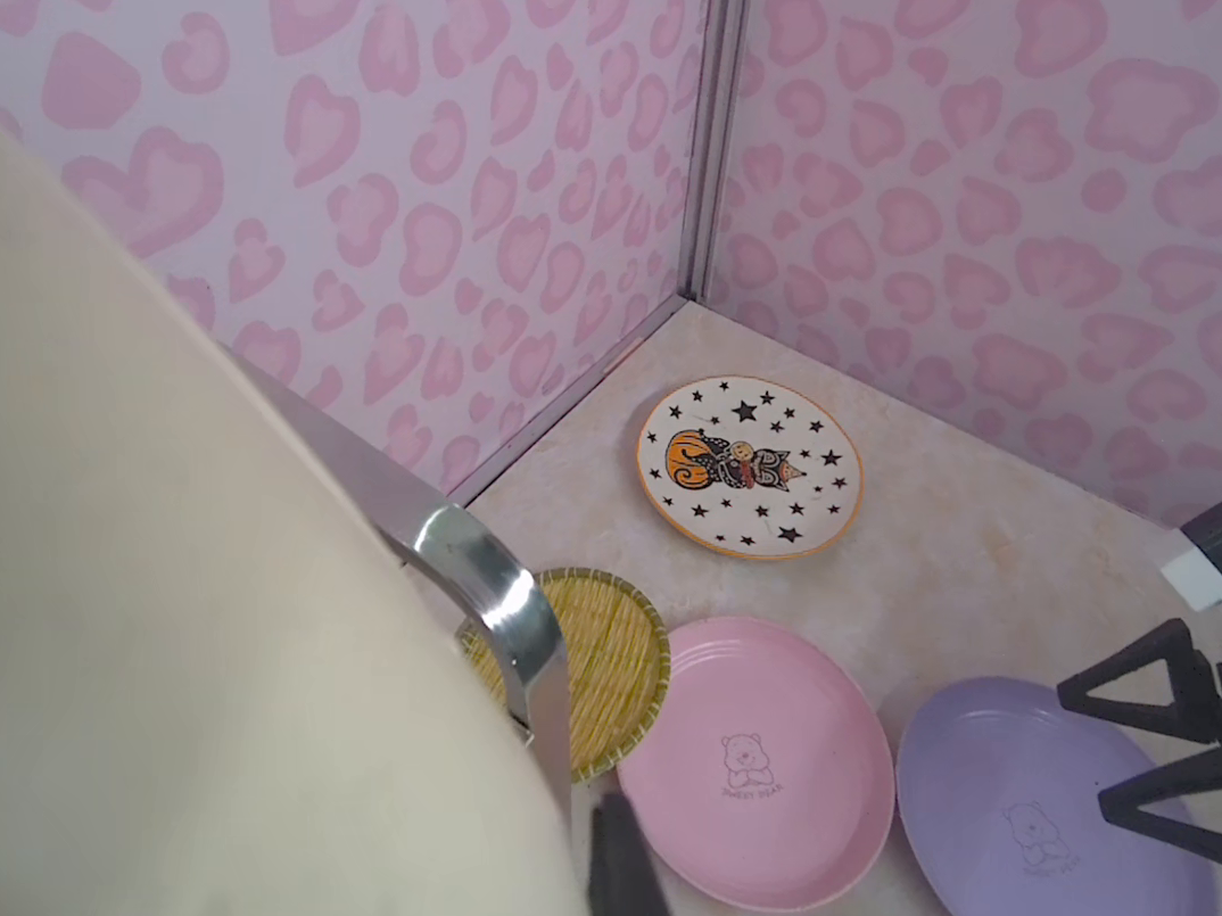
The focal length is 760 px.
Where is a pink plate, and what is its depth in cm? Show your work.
Pixel: (760, 769)
Endpoints: (715, 898), (813, 645)
Apparent span = √((813 − 715)² + (898 − 645)²) = 271 px
Actual span ≈ 19.2 cm
Distance from the camera = focal length × actual span ÷ apparent span = 760 × 19.2 ÷ 271 = 53.8 cm
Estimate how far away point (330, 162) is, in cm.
50.9
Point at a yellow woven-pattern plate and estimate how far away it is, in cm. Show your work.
Pixel: (608, 618)
Endpoints: (595, 570), (628, 751)
Apparent span = √((628 − 595)² + (751 − 570)²) = 184 px
Actual span ≈ 14.5 cm
Distance from the camera = focal length × actual span ÷ apparent span = 760 × 14.5 ÷ 184 = 59.9 cm
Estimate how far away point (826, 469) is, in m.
0.752
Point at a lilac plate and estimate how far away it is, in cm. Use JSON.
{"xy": [1086, 902], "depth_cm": 50.9}
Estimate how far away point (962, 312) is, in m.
0.815
